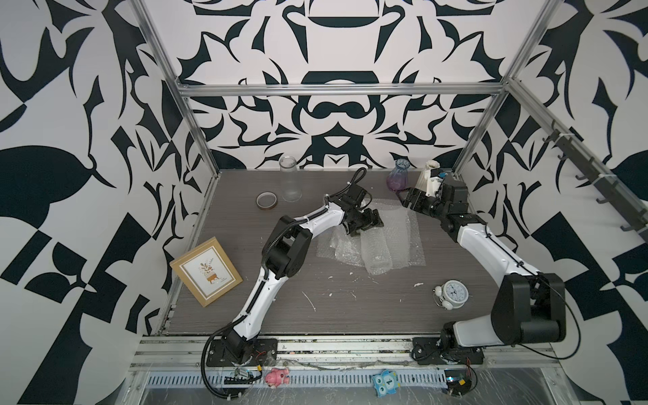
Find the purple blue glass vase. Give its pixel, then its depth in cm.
(399, 176), 107.3 cm
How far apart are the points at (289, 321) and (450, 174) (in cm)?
98.0
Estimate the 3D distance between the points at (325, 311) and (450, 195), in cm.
52.5
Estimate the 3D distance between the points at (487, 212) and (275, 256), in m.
0.913
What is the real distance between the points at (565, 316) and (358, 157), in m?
0.915
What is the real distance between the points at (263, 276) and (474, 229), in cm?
51.4
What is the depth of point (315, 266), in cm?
92.8
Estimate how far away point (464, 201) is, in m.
0.671
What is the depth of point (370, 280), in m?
0.898
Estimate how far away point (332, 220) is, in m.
0.716
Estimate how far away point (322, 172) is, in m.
1.273
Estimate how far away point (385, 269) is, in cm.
91.2
